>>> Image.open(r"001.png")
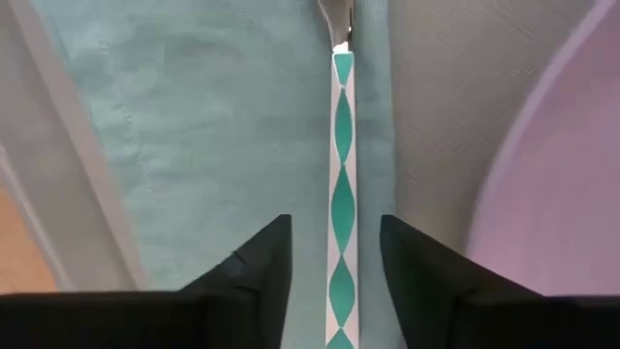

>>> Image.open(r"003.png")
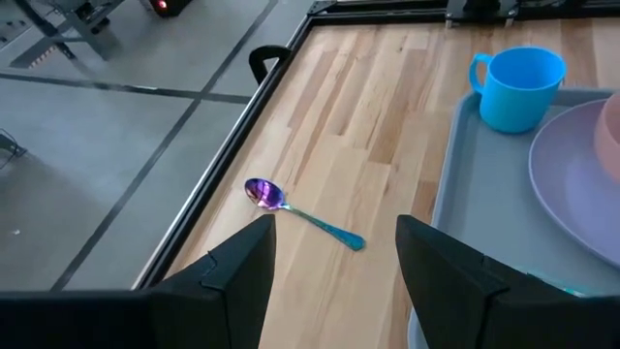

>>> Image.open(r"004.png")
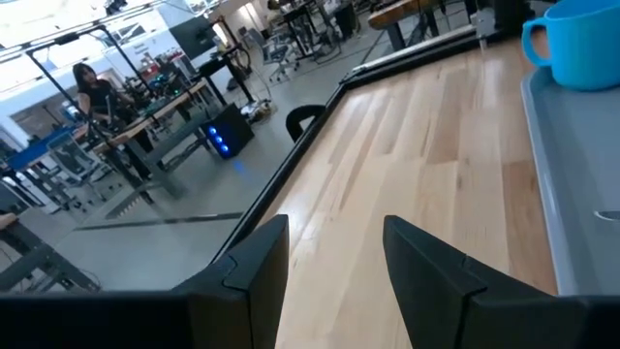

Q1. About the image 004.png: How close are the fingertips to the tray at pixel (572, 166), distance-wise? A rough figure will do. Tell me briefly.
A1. Around 0.29 m, I'd say.

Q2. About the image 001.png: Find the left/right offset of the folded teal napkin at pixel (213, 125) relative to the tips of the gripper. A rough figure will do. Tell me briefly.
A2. It's 0.05 m left.

